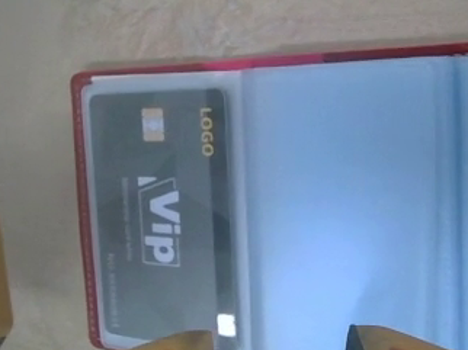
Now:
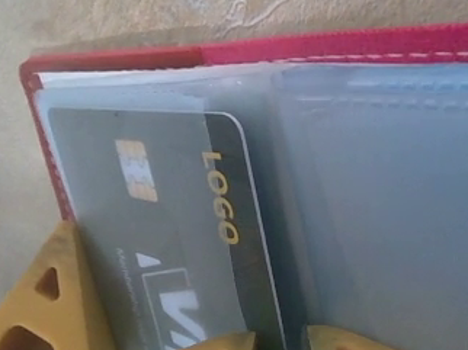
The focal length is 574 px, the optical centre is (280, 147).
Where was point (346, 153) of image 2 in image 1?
[265, 110]
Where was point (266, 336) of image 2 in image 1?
[218, 211]
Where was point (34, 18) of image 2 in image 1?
[94, 61]
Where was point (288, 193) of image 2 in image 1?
[236, 135]
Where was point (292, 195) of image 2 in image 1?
[238, 135]
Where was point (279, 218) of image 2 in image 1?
[230, 149]
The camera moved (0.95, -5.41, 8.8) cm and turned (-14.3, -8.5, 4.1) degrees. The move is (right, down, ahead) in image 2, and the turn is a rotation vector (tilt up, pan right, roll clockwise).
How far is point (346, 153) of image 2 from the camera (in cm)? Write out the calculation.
In image 1: (265, 110)
Lens distortion: small
Without the rotation = (265, 110) rotated by (14.3, 8.5, -4.1) degrees = (344, -42)
Parallax in y = -42 - 153 = -195 px
Pixels from centre = -42 - 147 = -189 px
Depth = (focal length * move down - pixels from centre * move ahead) / parallax = (574 * (-5.41) - (-189) * 8.8) / (-195) = (-3105.34 - (-1663.2)) / (-195) = -1442.14 / (-195) = 7.4 cm
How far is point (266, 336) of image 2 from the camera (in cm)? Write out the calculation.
In image 1: (218, 211)
Lens distortion: small
Without the rotation = (218, 211) rotated by (14.3, 8.5, -4.1) degrees = (303, 68)
Parallax in y = 68 - 336 = -268 px
Pixels from centre = 68 - 147 = -79 px
Depth = (focal length * move down - pixels from centre * move ahead) / parallax = (574 * (-5.41) - (-79) * 8.8) / (-268) = (-3105.34 - (-695.2)) / (-268) = -2410.14 / (-268) = 9.0 cm
